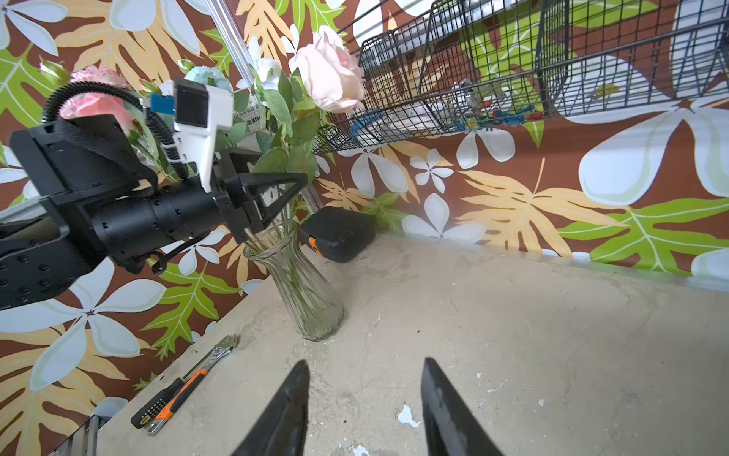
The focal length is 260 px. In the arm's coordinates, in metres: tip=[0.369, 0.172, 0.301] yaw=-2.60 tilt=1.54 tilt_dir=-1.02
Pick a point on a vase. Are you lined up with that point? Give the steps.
Vase: at (311, 299)
Spot straight below the gripper: below the image
Error right in the image ≈ -0.168 m
Error up in the image ≈ 0.285 m
Image right, in the arm's axes = (cos(yaw), sin(yaw)) = (cos(-2.60), sin(-2.60)) = (-0.857, -0.516)
Image up, in the arm's axes = (-sin(yaw), cos(yaw)) = (0.516, -0.857)
Move = error right × image right + error up × image up = -0.168 × (-0.857, -0.516) + 0.285 × (0.516, -0.857) = (0.291, -0.158) m
New position = tip + move = (0.369, 0.172) + (0.291, -0.158) = (0.660, 0.014) m
Length of the move = √(0.291² + (-0.158)²) = 0.331 m
Lined up (within 0.02 m)? 0.331 ≥ 0.02, so no
